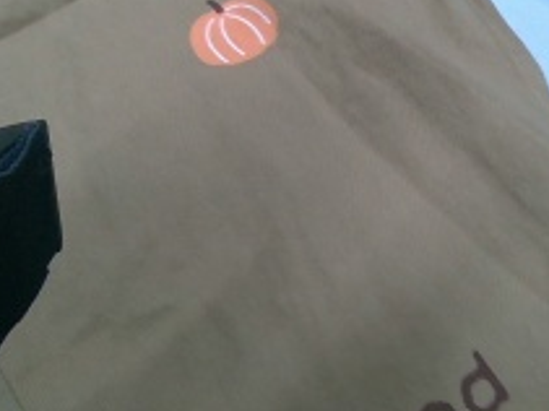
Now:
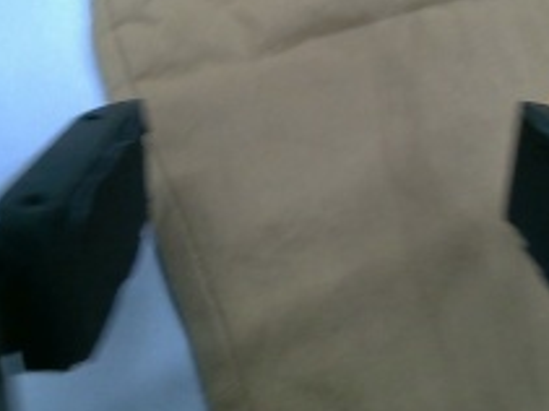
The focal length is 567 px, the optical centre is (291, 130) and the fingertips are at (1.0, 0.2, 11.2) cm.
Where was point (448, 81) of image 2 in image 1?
[105, 43]
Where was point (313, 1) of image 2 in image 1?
out of view
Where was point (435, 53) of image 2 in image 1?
[93, 26]
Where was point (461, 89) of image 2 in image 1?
[117, 46]
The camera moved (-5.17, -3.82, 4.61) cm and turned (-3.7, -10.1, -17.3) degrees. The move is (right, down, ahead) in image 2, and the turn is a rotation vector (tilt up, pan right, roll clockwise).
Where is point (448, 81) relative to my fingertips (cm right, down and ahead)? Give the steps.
In image 1: (105, 43)
Lens distortion: small
Corrected for the turn = (105, 43) rotated by (3.7, 10.1, 17.3) degrees = (246, -26)
Shift in x = 246 - 448 = -202 px
Pixels from centre = 246 - 291 = -45 px
Depth = (focal length * move right - pixels from centre * move ahead) / shift = (567 * (-5.17) - (-45) * 4.61) / (-202) = (-2931.39 - (-207.45)) / (-202) = -2723.94 / (-202) = 13.5 cm
Right of the camera = (x - centre x) * depth / focal length = (448 - 291) * 13.5 / 567 = 3.7 cm
Down from the camera = (y - centre y) * depth / focal length = (81 - 130) * 13.5 / 567 = -1.2 cm
From the fingertips = (right, down, depth) - fingertips = (3.7, -1.2, 13.5) - (1.0, 0.2, 11.2) = (2.7, -1.4, 2.3) cm
Between the fingers? no
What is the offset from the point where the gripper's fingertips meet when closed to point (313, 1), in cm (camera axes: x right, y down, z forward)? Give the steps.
In image 1: out of view, so can't triangulate
Depth by eye ≈ 14.1 cm
Right of the camera = (x - centre x) * depth / focal length = (313 - 291) * 14.1 / 567 = 0.5 cm
Down from the camera = (y - centre y) * depth / focal length = (1 - 130) * 14.1 / 567 = -3.2 cm
From the fingertips = (right, down, depth) - fingertips = (0.5, -3.2, 14.1) - (1.0, 0.2, 11.2) = (-0.5, -3.4, 2.9) cm
Between the fingers? no
